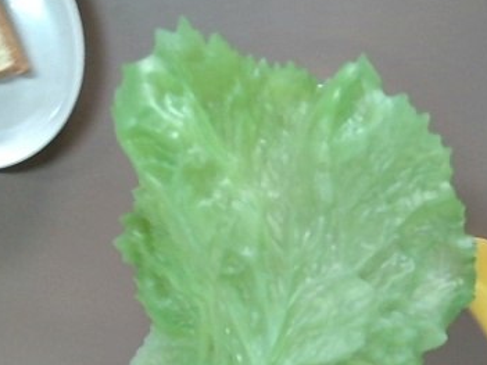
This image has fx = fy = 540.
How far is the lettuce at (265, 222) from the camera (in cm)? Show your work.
Physical size ≈ 9.4 cm
Edge pixels: (146, 338), (397, 95)
Apparent size = √((397 - 146)² + (338 - 95)²) = 349 px
Distance from the camera = focal length × physical size / apparent size = 540 × 9.4 / 349 = 14.5 cm
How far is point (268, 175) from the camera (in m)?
0.14
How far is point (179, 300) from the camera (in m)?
0.14
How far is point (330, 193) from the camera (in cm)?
13.7
